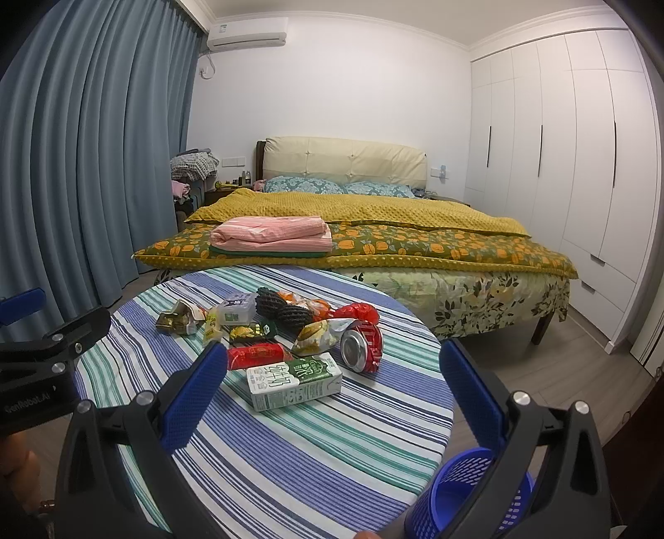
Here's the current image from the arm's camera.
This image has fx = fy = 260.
**Question:** To shift the view from the red wrapper at [259, 354] toward the crushed red can at [360, 345], should the camera pan right or left?
A: left B: right
**Answer:** B

**Question:** If the red wrapper at [259, 354] is pushed straight away from the crushed red can at [360, 345], which way does the red wrapper at [259, 354] slide in the image, right or left?
A: left B: right
**Answer:** A

